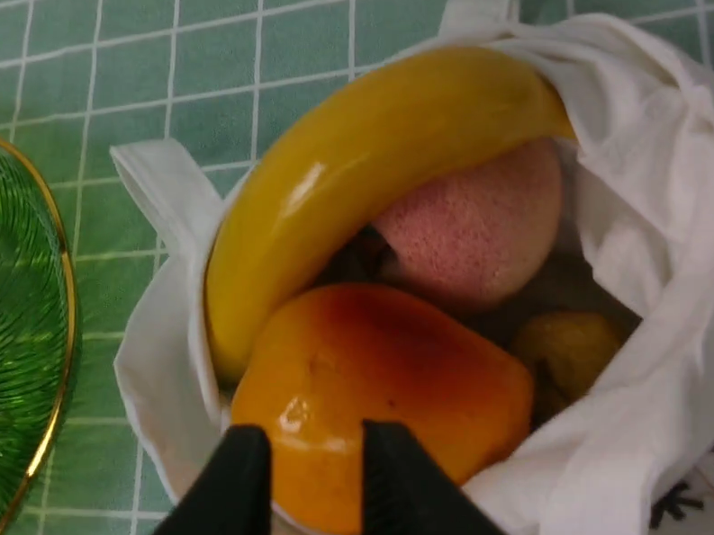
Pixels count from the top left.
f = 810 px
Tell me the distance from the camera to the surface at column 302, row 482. ~24.6cm
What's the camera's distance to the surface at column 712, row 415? ~21.9cm
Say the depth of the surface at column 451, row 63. ~24.1cm
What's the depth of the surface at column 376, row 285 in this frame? ~26.6cm
